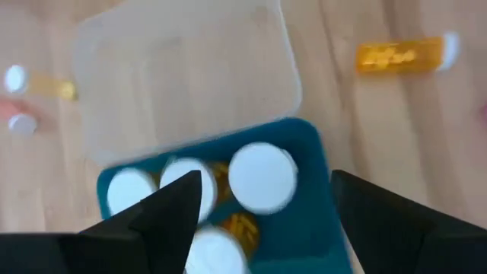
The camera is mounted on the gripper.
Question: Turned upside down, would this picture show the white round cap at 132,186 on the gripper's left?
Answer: no

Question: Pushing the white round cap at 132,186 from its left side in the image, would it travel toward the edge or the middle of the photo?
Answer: the middle

